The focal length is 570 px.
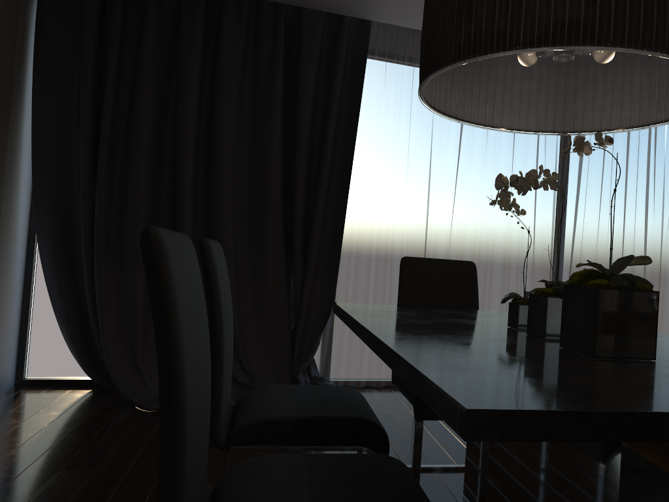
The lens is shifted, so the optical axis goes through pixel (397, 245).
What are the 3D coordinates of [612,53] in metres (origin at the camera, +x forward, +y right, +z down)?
(1.25, 0.47, -0.42)

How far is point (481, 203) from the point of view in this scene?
14.6 ft

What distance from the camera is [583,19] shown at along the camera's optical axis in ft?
3.97

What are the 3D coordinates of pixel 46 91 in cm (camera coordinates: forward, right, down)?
(348, -213, -93)

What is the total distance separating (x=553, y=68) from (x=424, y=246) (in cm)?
301

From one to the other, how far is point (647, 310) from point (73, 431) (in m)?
2.75

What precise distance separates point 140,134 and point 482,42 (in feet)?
9.27

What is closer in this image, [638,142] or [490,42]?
[490,42]

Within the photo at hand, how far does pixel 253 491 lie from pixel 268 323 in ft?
9.26

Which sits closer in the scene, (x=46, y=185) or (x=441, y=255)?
(x=46, y=185)

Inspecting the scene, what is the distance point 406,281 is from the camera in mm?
2622

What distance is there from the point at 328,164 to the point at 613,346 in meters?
2.95

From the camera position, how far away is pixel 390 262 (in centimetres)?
429

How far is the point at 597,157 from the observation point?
4.82 metres

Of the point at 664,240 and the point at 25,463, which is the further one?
the point at 664,240

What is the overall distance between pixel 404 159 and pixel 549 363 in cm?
328

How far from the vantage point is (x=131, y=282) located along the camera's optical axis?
11.3ft

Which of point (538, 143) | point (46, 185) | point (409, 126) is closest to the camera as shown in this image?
point (46, 185)

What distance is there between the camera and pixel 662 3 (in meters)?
1.22

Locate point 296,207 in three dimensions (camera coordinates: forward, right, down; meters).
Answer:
(3.88, -0.68, -0.25)

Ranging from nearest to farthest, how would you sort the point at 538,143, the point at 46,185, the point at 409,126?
the point at 46,185 < the point at 409,126 < the point at 538,143

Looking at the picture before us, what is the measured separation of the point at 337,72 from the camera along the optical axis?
154 inches

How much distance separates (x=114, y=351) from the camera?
337 centimetres
